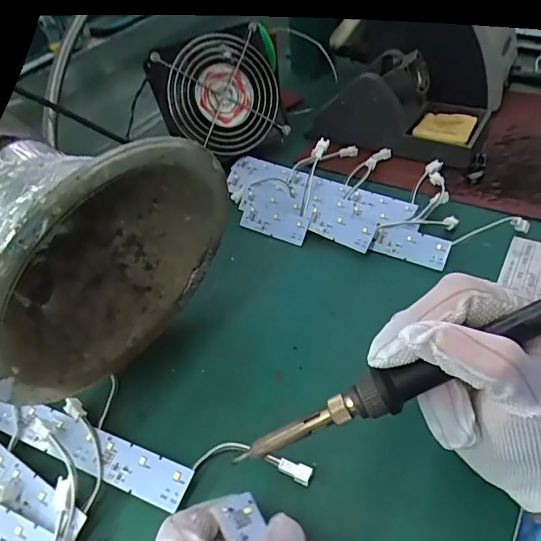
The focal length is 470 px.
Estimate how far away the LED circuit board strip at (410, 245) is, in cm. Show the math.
Endpoints: (377, 233), (448, 255)
Physical span ≈ 6.1 cm
Apparent span = sqrt((448 - 377)^2 + (255 - 233)^2) = 74 px
Depth = focal length * physical span / apparent span = 470 * 6.1 / 74 = 38.7 cm
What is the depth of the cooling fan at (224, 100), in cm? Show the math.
Endpoints: (147, 81), (275, 41)
Physical span ≈ 14.0 cm
Apparent span = sqrt((275 - 147)^2 + (81 - 41)^2) = 134 px
Depth = focal length * physical span / apparent span = 470 * 14.0 / 134 = 49.1 cm
